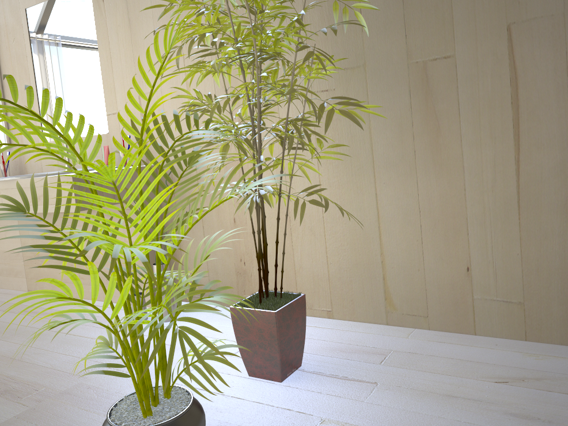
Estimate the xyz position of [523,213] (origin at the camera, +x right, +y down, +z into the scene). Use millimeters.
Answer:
(876, 1, 1859)

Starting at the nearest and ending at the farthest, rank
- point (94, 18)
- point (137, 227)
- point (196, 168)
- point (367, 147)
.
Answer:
point (137, 227) < point (196, 168) < point (367, 147) < point (94, 18)

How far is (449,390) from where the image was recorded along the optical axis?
5.39 feet

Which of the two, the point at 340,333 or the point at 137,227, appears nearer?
the point at 137,227

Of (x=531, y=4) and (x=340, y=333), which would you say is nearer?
(x=531, y=4)

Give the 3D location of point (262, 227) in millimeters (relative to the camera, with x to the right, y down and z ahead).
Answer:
(-78, 50, 1854)

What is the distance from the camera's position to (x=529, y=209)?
72.7 inches

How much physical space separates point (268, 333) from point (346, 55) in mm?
1174

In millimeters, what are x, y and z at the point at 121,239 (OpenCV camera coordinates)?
(-906, 148, 2869)

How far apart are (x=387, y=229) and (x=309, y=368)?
66cm

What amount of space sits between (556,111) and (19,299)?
3191mm

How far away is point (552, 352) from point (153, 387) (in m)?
1.36

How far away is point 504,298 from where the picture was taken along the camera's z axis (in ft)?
6.40

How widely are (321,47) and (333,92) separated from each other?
0.20 meters

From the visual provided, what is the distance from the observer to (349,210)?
7.33 ft

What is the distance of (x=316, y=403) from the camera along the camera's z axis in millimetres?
1646

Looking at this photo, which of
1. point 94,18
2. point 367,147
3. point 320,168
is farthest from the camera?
point 94,18

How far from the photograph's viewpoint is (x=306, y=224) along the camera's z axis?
7.76ft

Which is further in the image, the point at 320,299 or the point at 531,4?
the point at 320,299

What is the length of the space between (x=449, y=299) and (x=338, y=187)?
0.65 meters

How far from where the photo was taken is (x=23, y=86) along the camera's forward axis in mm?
3359

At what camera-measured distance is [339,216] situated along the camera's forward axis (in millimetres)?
2266

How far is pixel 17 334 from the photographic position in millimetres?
2619
